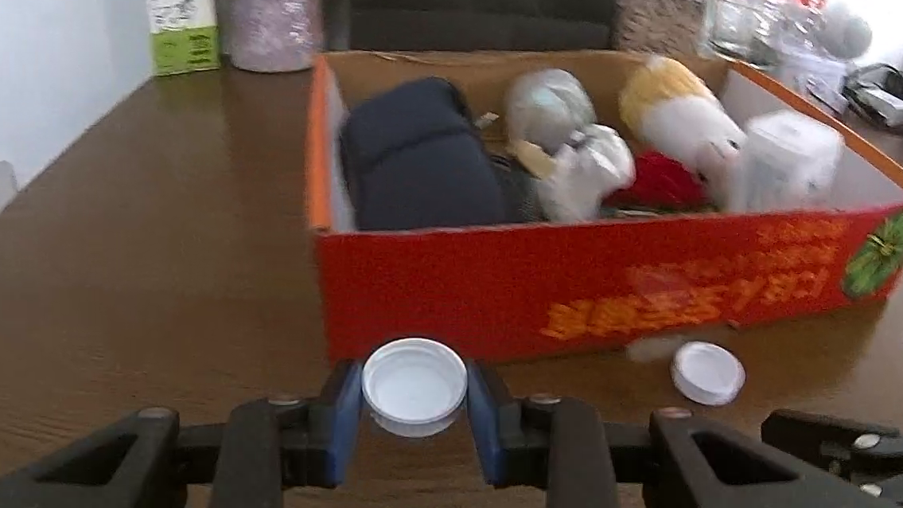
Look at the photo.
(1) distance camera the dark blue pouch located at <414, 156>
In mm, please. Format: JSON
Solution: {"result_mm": 285}
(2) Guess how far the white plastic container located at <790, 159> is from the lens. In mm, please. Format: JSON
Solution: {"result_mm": 248}
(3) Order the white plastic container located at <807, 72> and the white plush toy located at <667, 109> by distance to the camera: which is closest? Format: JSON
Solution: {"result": "white plush toy"}
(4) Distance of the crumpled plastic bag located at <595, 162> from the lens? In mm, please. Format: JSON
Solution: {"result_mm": 300}
